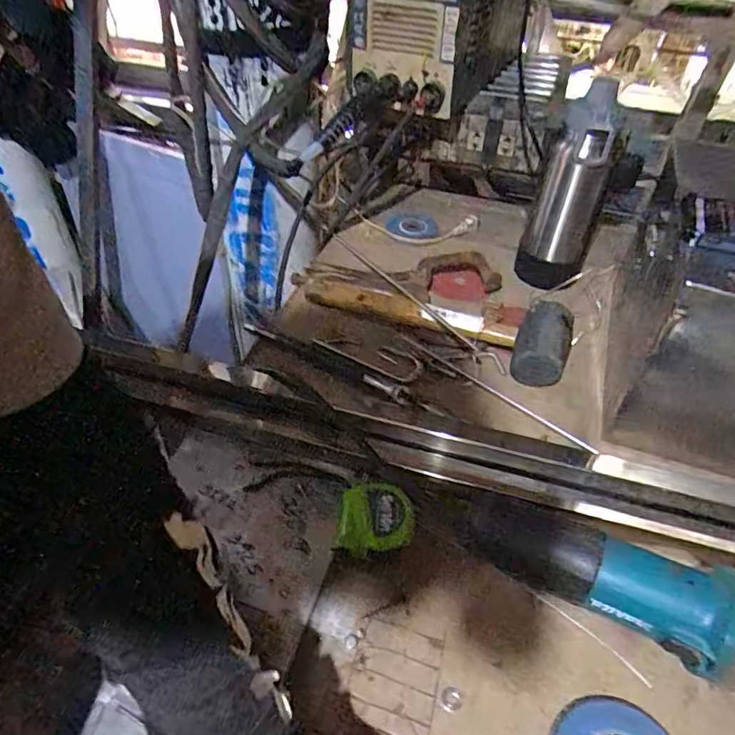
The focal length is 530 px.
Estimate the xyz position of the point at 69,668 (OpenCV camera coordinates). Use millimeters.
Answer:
(-219, 221, 386)

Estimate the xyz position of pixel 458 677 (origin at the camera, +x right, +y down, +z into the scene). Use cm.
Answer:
(6.9, 23.5, 39.8)

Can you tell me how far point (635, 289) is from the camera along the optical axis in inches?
23.21

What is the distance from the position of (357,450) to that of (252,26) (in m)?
0.605

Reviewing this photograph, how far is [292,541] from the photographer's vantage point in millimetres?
464

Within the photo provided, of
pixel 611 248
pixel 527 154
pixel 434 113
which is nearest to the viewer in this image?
pixel 434 113

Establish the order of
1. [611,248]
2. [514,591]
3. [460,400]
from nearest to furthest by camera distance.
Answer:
[514,591] → [460,400] → [611,248]

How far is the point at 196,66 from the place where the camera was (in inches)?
30.74

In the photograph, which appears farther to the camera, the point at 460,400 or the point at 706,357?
the point at 460,400

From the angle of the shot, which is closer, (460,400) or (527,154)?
(460,400)

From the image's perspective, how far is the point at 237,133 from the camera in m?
0.792

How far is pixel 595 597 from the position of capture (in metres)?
0.403

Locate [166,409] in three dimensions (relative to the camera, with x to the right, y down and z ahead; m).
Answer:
(-0.206, 0.044, 0.538)

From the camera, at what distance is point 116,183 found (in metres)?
1.191

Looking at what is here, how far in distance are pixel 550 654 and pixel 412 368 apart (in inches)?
12.52

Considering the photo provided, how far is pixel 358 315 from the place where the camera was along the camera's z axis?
67.2 centimetres

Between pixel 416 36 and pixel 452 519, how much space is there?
21.18 inches

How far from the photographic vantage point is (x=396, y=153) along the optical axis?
0.808m

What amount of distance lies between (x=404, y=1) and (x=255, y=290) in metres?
0.616

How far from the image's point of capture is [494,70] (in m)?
0.720

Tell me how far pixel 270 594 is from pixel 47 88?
45.94 inches

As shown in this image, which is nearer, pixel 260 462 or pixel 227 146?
pixel 260 462

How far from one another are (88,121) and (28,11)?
7.98 inches
